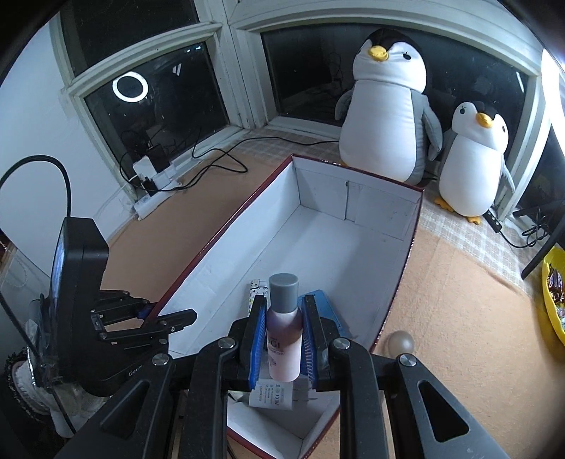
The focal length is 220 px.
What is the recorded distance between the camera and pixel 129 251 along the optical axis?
38.7 centimetres

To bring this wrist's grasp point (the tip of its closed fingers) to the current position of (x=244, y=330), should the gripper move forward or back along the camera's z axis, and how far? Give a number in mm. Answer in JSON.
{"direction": "back", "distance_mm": 38}

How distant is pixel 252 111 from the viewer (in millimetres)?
577

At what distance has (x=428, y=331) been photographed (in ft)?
0.711

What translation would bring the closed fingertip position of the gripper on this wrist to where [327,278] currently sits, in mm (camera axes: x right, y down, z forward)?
(58, 8, 158)

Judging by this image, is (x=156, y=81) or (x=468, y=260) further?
(x=156, y=81)

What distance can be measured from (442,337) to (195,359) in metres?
0.285

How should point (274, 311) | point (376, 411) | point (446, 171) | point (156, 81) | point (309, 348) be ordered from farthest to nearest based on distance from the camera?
point (156, 81) → point (446, 171) → point (274, 311) → point (309, 348) → point (376, 411)

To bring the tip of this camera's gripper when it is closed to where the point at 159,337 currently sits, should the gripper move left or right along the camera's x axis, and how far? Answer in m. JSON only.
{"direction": "left", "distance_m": 0.110}

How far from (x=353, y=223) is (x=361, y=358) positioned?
29.0 centimetres

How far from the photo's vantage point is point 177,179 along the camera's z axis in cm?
50.7

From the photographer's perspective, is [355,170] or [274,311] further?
[355,170]

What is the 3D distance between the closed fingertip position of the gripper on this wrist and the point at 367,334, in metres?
0.161

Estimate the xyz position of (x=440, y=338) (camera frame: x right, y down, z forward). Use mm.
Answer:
(201, 120, 206)

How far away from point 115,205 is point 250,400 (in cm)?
50.4

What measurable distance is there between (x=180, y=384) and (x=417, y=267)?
1.024ft

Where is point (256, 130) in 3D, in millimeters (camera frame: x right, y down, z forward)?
(-83, -360, 611)

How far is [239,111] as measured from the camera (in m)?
0.574

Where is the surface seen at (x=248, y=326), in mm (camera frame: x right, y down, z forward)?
(-16, 36, 91)

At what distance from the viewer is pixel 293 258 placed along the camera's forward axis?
0.314m

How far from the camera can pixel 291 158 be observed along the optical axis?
0.298 m

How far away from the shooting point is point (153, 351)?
134mm

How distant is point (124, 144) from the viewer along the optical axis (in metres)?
0.370

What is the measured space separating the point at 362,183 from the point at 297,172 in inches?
4.01

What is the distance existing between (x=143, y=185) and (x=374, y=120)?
20.06 inches

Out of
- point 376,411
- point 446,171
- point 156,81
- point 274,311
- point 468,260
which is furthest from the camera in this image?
point 156,81

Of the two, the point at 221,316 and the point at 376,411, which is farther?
the point at 221,316
